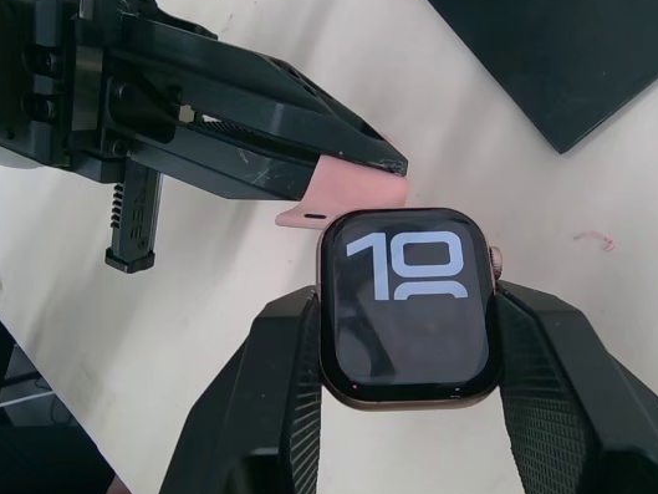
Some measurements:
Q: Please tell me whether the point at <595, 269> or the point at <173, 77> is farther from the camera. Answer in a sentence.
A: That would be the point at <595, 269>.
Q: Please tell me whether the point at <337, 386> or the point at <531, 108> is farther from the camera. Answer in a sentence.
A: That would be the point at <531, 108>.
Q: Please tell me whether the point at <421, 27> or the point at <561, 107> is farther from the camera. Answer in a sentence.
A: That would be the point at <421, 27>.
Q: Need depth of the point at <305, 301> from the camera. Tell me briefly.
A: Estimated at 8.9 cm.
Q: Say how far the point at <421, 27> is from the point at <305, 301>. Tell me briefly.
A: roughly 15.3 cm
